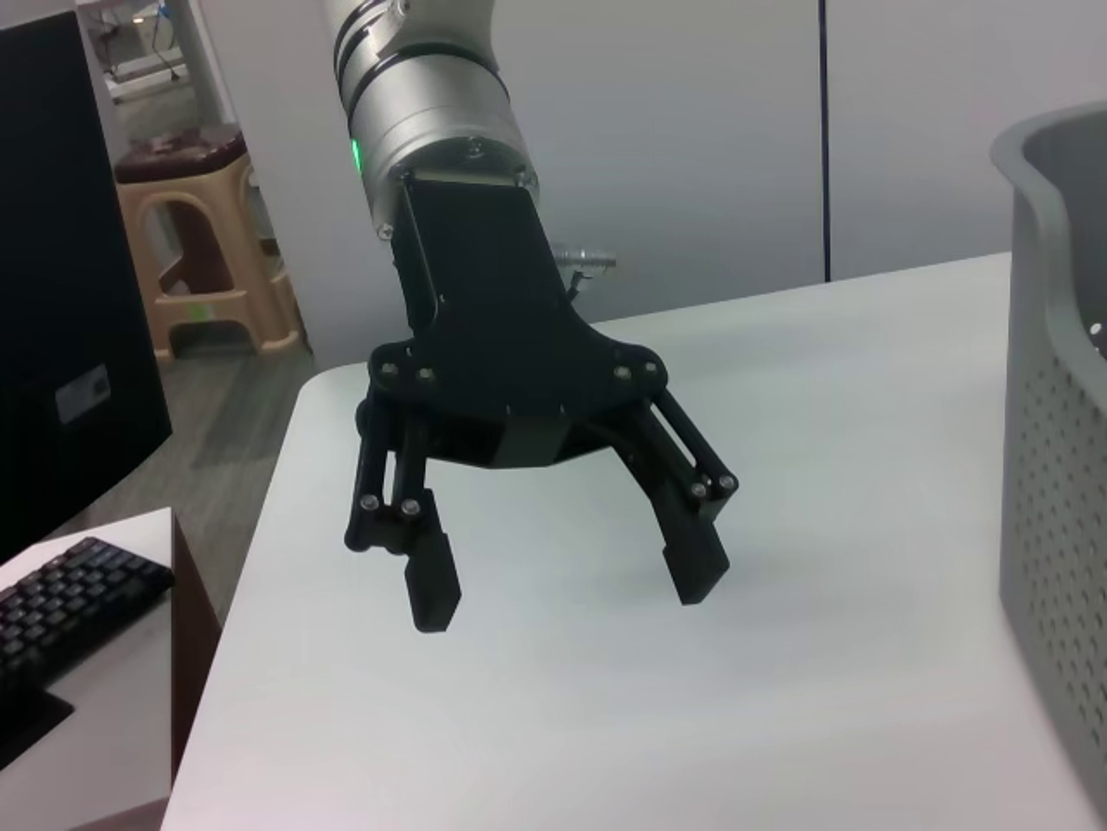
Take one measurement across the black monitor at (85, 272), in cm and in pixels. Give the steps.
Physical size ≈ 34.8 cm
Endpoints: (85, 56), (85, 506)
Apparent size = 506 − 56 = 450 px
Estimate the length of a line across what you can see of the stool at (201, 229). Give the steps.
Physical size ≈ 42.9 cm
Endpoints: (179, 134), (223, 319)
Apparent size = √((223 − 179)² + (319 − 134)²) = 190 px
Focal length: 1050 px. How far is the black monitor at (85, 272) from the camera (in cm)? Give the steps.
Distance = focal length × physical size ÷ apparent size = 1050 × 34.8 ÷ 450 = 81.2 cm
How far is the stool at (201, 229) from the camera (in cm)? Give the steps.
Distance = focal length × physical size ÷ apparent size = 1050 × 42.9 ÷ 190 = 237.1 cm
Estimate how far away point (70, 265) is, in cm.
77.7
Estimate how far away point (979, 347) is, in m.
0.628
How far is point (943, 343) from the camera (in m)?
0.636
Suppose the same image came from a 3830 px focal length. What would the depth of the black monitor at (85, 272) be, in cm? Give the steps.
Distance = focal length × physical size ÷ apparent size = 3830 × 34.8 ÷ 450 = 296.2 cm
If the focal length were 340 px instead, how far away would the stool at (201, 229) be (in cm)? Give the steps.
Distance = focal length × physical size ÷ apparent size = 340 × 42.9 ÷ 190 = 76.8 cm
